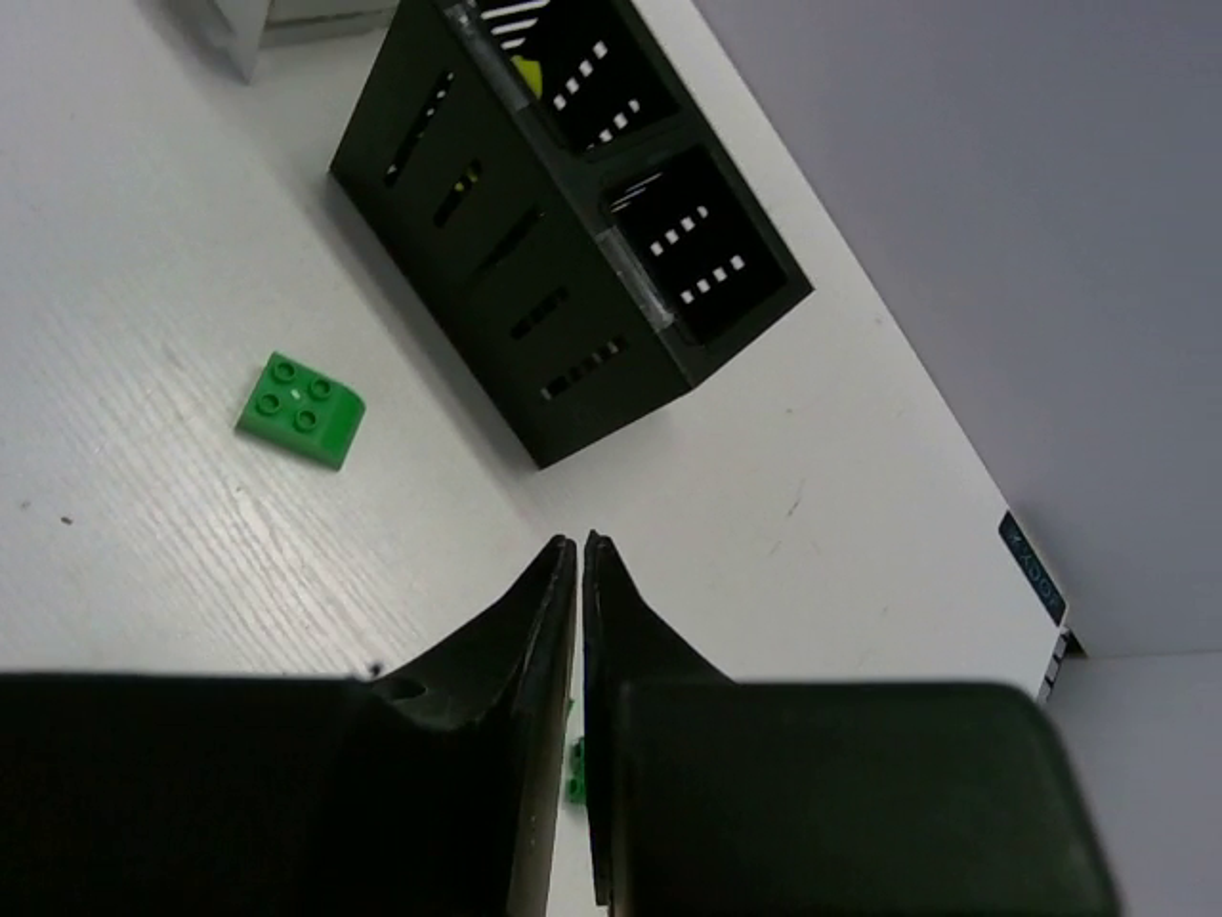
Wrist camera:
Prompt: In the photo, is the black box @ (537, 167) further right or further left than the small green studded plastic brick @ (298, 409)?
Response: Right

Prompt: Picture-wise, does getting the small green studded plastic brick @ (298, 409) to the black box @ (537, 167) require moving it down or up?
Response: Up

Prompt: With the gripper fingers opening to 2.4 inches, is the small green studded plastic brick @ (298, 409) narrow enough to fit between them?
Response: Yes

